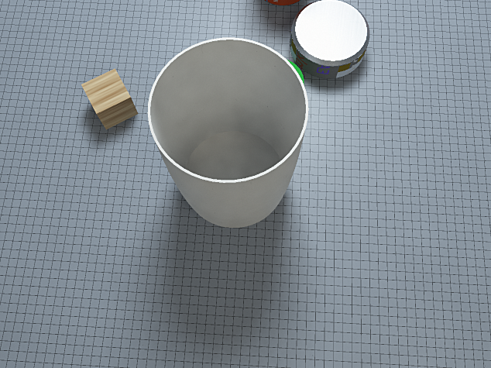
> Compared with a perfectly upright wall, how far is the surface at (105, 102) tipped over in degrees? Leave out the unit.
90
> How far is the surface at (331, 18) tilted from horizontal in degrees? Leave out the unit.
0
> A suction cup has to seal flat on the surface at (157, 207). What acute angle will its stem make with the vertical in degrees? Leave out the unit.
0
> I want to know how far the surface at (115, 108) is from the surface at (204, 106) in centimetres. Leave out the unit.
10.2
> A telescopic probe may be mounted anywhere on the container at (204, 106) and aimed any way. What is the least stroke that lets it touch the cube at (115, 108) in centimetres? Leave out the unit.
7.1
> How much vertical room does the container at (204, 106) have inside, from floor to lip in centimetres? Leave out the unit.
16.1
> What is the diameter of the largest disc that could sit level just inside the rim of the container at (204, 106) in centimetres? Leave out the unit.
11.8
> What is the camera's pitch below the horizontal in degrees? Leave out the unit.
71
